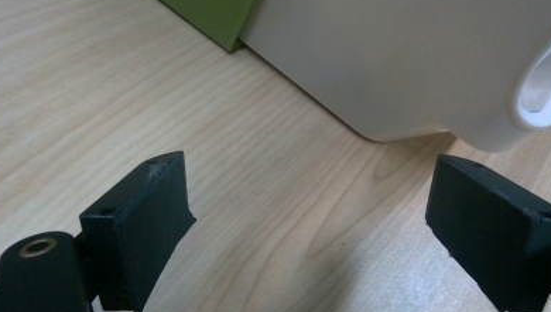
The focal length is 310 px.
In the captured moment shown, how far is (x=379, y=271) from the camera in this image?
4.90 inches

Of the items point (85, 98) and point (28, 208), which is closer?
point (28, 208)

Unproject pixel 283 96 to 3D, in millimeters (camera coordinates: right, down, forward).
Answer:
(4, -33, 169)

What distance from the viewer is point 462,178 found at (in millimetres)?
80

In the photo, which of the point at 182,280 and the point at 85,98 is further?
the point at 85,98

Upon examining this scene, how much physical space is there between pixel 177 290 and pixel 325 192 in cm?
7.4

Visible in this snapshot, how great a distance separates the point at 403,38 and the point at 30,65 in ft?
0.61

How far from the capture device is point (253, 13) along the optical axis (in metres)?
0.16

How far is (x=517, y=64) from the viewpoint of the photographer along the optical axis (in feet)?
0.28

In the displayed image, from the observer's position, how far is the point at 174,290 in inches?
4.55

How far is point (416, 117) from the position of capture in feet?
0.41

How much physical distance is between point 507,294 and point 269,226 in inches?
3.31

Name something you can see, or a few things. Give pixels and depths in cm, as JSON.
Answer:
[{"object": "white box wall", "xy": [375, 54], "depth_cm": 12.0}, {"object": "green lid", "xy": [206, 12], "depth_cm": 16.9}]

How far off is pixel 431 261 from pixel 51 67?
214mm

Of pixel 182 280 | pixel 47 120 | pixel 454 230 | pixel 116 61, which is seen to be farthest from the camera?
pixel 116 61

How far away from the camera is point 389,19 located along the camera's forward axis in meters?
0.11

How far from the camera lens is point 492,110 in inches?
3.94

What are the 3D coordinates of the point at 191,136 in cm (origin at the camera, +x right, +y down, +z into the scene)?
(-4.1, -1.0, 15.2)
